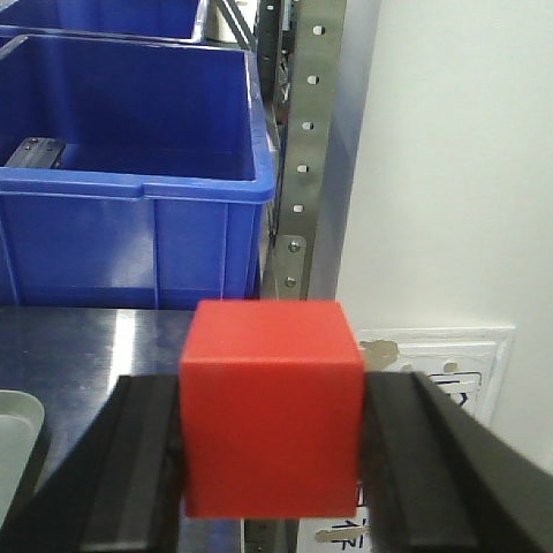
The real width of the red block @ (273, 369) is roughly 32mm.
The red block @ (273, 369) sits 97mm from the camera.
